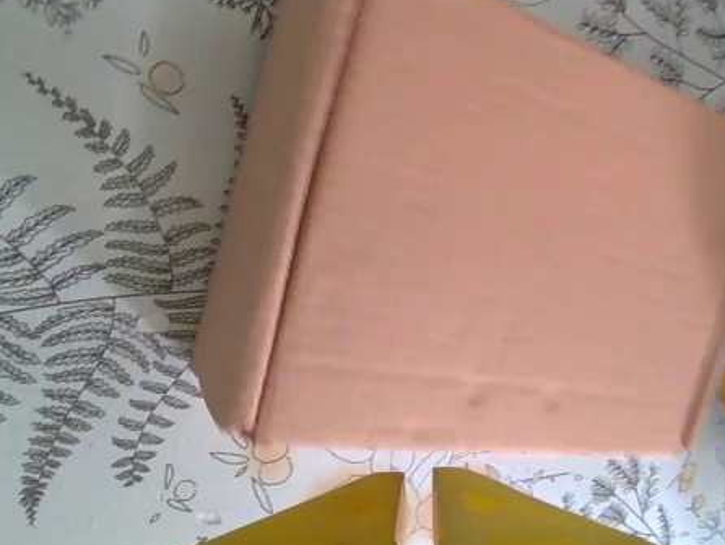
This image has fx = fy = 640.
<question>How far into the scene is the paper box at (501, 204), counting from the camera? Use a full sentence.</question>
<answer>The distance from the camera to the paper box at (501, 204) is 142 mm.</answer>
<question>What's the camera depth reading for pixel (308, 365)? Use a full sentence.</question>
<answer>The z-distance from the camera to pixel (308, 365) is 131 mm.</answer>
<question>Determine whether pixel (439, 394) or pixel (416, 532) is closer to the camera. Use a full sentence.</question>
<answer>Of pixel (439, 394) and pixel (416, 532), the camera is closer to pixel (439, 394).</answer>
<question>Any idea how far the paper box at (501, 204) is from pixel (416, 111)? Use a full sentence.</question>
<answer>Going straight from the paper box at (501, 204) to pixel (416, 111) covers 30 mm.</answer>
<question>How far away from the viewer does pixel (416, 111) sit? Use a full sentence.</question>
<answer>The camera is separated from pixel (416, 111) by 128 mm.</answer>
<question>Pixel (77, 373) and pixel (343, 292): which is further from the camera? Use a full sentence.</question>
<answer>Of pixel (77, 373) and pixel (343, 292), the one farther from the camera is pixel (77, 373).</answer>
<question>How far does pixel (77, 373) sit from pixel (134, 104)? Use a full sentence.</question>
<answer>The straight-line distance between pixel (134, 104) and pixel (77, 373) is 64 mm.</answer>
